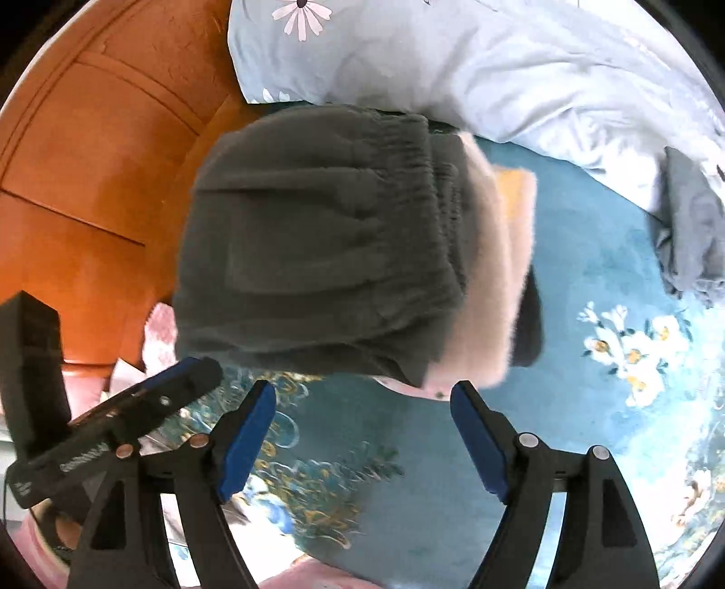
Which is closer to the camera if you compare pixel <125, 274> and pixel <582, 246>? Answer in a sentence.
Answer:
Pixel <582, 246> is nearer.
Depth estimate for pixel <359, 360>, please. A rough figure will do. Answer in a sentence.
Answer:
The depth is 180 millimeters.
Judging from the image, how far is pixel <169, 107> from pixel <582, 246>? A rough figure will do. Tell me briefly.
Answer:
~738 millimeters
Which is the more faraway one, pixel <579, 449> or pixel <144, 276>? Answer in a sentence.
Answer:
Pixel <144, 276> is the farther one.
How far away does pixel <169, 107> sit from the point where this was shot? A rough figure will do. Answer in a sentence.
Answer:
The depth is 326 millimeters.
